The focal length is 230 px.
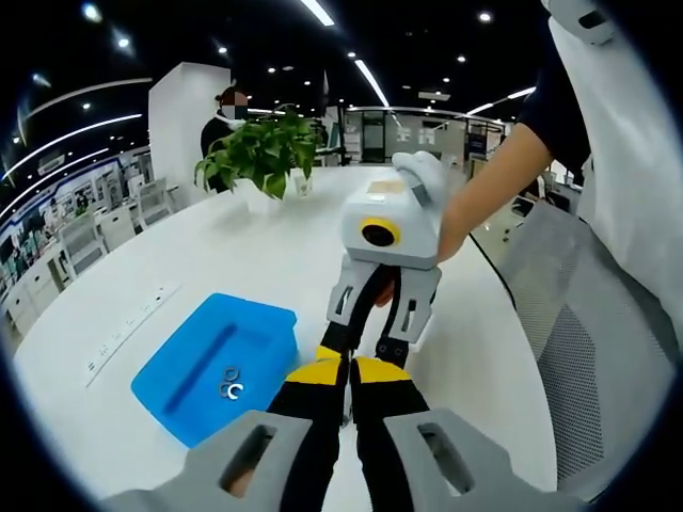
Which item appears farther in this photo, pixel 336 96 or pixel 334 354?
pixel 336 96

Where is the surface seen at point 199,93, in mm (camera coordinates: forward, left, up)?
(1991, 2051, 2292)

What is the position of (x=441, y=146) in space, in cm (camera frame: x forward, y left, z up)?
(477.0, -237.3, 276.1)

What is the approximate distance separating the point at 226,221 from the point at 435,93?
5796 mm

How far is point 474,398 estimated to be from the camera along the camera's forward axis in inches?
6.43

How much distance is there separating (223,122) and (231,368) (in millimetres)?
1664

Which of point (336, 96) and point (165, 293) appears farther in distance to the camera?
point (336, 96)

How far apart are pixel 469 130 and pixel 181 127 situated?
601.2 centimetres

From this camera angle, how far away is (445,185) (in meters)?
0.145

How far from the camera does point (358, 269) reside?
19.3cm

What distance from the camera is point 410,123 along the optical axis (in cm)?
470.3

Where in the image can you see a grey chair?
(598, 364)

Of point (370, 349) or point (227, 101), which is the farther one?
point (227, 101)

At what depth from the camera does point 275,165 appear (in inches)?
21.86

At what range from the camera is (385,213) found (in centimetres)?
13.8

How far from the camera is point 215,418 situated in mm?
146

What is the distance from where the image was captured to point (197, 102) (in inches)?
80.64

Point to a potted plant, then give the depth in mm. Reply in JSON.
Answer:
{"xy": [261, 155], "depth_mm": 530}

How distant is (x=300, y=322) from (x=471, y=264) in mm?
323
